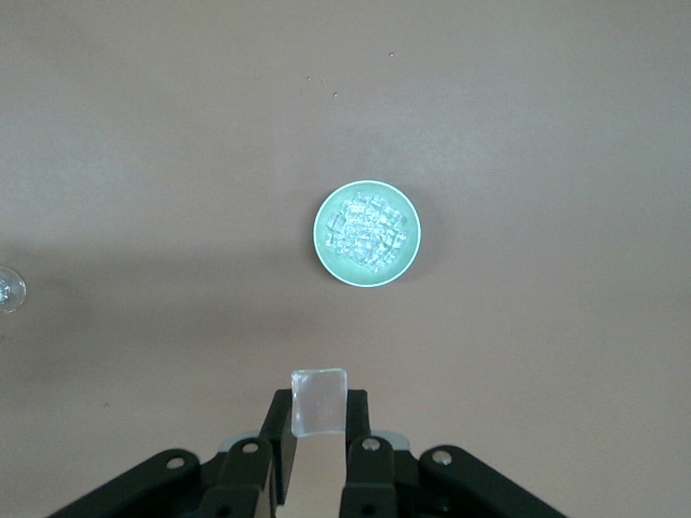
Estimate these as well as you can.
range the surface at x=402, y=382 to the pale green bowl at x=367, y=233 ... 230 mm
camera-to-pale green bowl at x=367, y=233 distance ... 557 mm
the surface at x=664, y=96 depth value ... 547 mm
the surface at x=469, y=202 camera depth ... 573 mm
